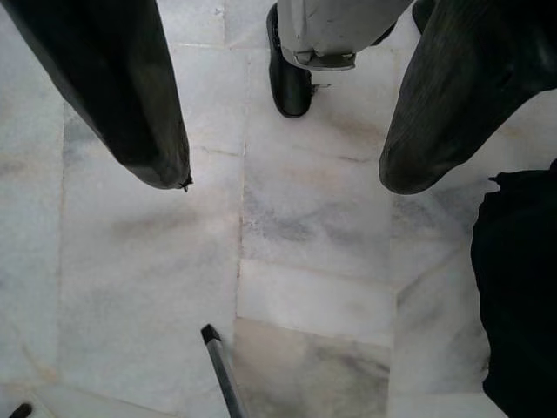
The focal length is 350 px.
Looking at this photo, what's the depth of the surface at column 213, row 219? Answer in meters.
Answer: approx. 0.623 m
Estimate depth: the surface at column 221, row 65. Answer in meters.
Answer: approx. 0.594 m
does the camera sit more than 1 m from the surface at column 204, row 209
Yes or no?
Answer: no
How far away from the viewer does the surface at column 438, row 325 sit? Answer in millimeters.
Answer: approx. 659 mm
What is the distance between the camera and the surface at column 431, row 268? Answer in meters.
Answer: approx. 0.647 m
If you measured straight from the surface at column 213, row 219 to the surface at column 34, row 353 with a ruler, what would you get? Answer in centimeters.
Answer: approx. 42.6 cm
